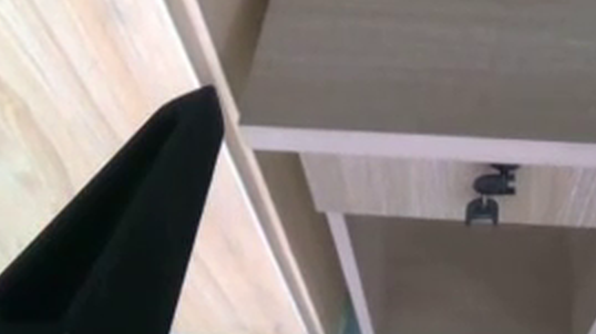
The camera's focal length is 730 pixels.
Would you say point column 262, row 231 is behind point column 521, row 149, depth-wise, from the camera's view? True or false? True.
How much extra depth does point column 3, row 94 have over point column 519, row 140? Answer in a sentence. Depth-wise, point column 3, row 94 exceeds point column 519, row 140 by 14.2 cm.
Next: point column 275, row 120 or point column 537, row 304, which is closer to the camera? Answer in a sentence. Point column 275, row 120 and point column 537, row 304 differ in depth, and the closer of them is point column 275, row 120.
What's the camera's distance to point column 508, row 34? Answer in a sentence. The camera's distance to point column 508, row 34 comes out to 48.6 cm.
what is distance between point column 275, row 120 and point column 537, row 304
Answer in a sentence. Between point column 275, row 120 and point column 537, row 304, the distance is 63.4 cm.
